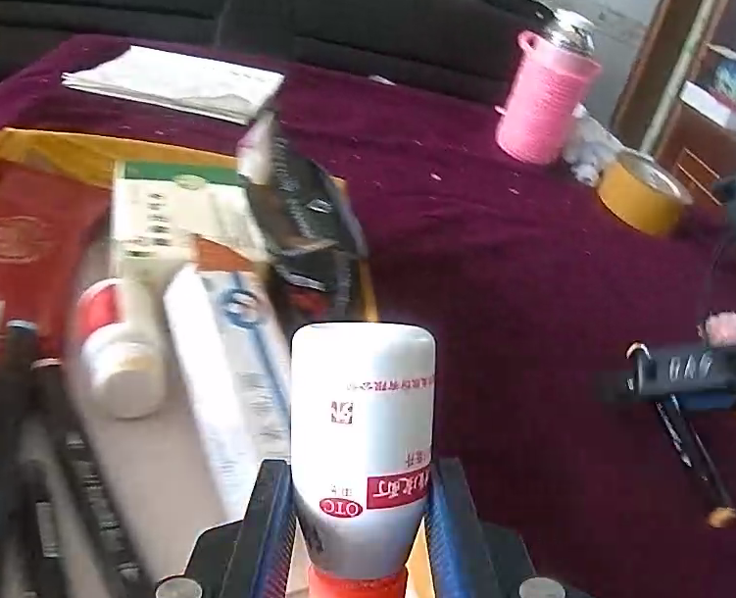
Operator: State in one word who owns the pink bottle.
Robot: Unknown
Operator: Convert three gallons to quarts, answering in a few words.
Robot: Twelve quarts
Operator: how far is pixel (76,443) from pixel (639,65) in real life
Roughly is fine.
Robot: 1.90m
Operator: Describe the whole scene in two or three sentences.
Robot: A gripper holds an upside-down white bottle with a red-orange cap above a table covered in dark purple cloth. On the left are several boxes, a small white bottle and some dark pen-like items, with folded white paper or cloth behind them. A pink bottle and a roll of yellowish tape stand toward the back right, and a black device and a dark pen-like object are at the right.
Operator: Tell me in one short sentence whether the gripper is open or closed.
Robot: The gripper is closed around a white bottle.
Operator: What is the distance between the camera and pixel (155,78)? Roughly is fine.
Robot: 0.55m
